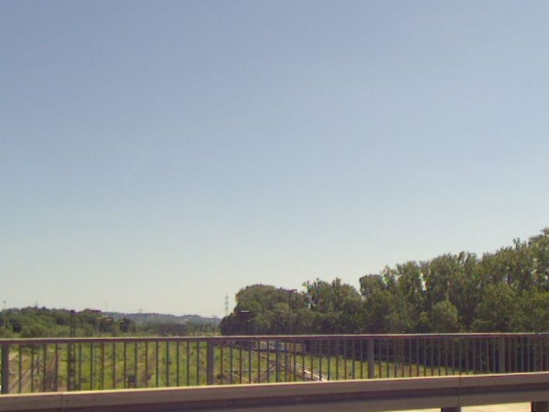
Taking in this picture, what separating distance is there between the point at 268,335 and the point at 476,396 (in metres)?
3.07

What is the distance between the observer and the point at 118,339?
29.7 feet

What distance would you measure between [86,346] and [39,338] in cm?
57

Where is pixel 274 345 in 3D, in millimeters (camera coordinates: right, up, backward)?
(-12, -1788, -10117)

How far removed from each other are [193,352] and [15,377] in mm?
2177

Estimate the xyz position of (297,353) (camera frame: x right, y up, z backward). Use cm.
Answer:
(31, -191, -1019)

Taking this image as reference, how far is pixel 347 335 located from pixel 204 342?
2205 mm

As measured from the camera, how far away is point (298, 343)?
10.2m

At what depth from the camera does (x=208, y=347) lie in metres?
9.72

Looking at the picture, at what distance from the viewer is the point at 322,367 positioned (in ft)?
34.0

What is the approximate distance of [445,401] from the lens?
24.8ft

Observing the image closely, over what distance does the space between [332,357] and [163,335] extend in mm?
2466

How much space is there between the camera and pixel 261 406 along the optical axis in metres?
6.52

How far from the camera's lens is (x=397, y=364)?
10993mm

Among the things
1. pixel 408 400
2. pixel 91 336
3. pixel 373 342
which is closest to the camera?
pixel 408 400

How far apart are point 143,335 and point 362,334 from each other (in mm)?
3231

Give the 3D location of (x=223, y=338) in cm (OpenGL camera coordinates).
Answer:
(-65, -162, -965)

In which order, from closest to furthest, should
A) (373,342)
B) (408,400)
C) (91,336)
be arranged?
(408,400), (91,336), (373,342)

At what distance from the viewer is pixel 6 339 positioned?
8.40m

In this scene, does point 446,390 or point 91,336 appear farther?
point 91,336

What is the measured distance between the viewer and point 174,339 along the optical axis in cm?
938
